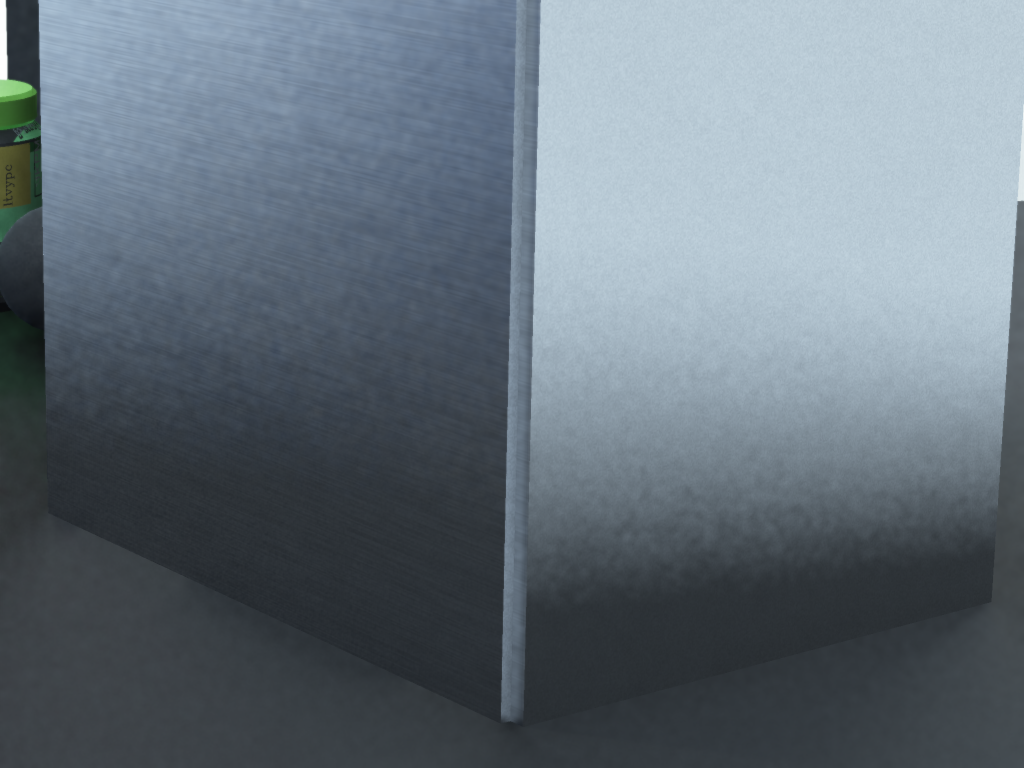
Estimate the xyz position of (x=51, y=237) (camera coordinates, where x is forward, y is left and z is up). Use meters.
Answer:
(0.979, 0.156, 0.050)

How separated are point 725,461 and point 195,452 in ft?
0.600

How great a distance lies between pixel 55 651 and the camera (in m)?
0.868

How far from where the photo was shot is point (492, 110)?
0.782 metres

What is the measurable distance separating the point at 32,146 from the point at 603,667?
56.5 centimetres

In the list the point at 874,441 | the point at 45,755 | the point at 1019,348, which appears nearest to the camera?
the point at 45,755

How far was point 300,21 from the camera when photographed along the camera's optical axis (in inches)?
33.35

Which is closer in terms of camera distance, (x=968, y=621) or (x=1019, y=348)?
(x=968, y=621)

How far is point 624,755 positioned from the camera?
2.608 feet

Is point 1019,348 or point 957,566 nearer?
point 957,566

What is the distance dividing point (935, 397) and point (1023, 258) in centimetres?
60.6

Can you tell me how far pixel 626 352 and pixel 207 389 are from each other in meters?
0.166

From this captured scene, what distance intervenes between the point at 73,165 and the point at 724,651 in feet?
0.911

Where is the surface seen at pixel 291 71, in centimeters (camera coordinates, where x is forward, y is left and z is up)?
(85.4, 6.5, 9.2)

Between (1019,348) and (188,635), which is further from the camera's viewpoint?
(1019,348)

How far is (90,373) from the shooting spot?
3.186ft

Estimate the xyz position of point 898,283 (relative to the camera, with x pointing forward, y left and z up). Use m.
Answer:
(0.875, -0.117, 0.030)

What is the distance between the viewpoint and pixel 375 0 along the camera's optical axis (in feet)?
2.680

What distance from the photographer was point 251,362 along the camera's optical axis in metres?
0.892

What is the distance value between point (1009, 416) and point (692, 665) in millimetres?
355

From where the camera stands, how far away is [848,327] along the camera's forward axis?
2.838 feet

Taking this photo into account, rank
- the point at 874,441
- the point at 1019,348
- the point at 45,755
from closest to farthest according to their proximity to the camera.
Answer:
the point at 45,755 < the point at 874,441 < the point at 1019,348

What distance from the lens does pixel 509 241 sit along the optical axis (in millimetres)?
784
